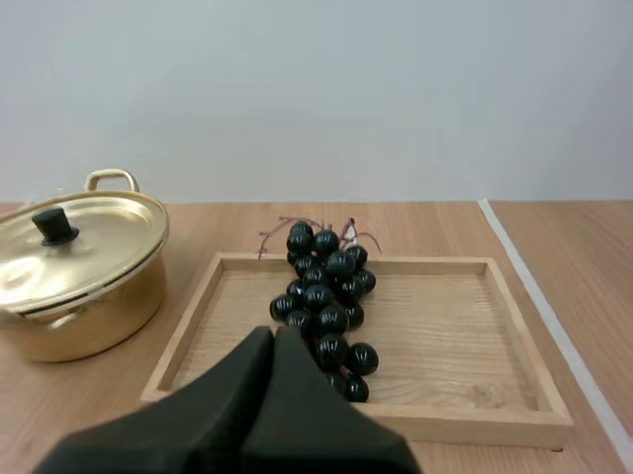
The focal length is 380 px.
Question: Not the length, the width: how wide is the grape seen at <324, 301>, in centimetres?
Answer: Something like 2.0 centimetres.

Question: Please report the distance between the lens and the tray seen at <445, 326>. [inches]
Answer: It's about 11.9 inches away.

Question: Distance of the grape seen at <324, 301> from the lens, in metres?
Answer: The grape seen at <324, 301> sits about 0.264 metres away.

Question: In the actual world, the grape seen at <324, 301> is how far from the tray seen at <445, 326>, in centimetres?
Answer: That's roughly 10.6 centimetres.

